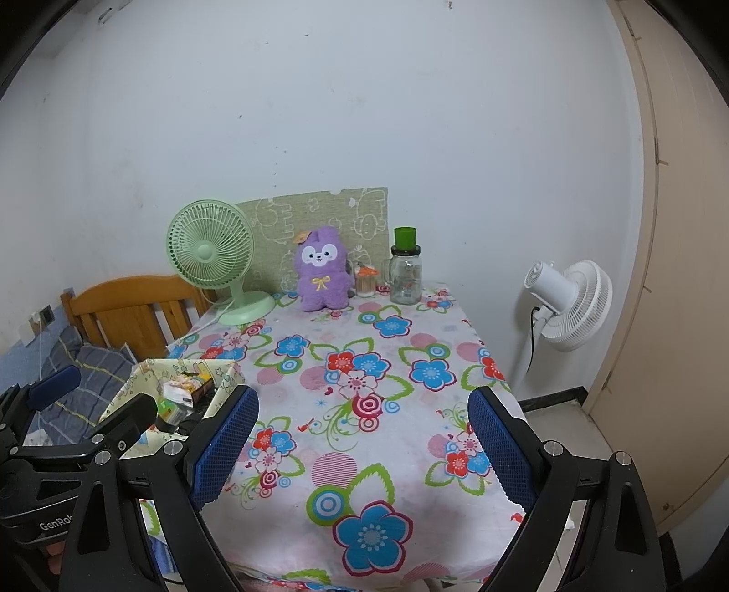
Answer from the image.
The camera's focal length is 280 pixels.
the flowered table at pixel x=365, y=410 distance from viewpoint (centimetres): 40.5
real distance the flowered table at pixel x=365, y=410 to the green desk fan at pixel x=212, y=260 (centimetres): 44.4
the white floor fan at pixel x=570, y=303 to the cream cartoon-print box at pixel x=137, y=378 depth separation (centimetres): 29.9
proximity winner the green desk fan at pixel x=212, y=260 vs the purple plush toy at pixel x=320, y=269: green desk fan
